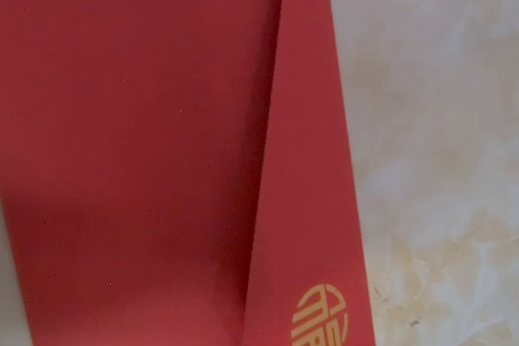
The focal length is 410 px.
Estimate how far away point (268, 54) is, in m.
0.13
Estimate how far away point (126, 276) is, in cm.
12.7
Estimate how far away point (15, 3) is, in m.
0.12
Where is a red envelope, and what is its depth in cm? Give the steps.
Pixel: (160, 94)
Endpoints: (21, 291), (361, 245)
Apparent size = √((361 − 21)² + (291 − 245)²) = 343 px
Actual size ≈ 11.3 cm
Depth = focal length × actual size / apparent size = 410 × 11.3 / 343 = 13.5 cm
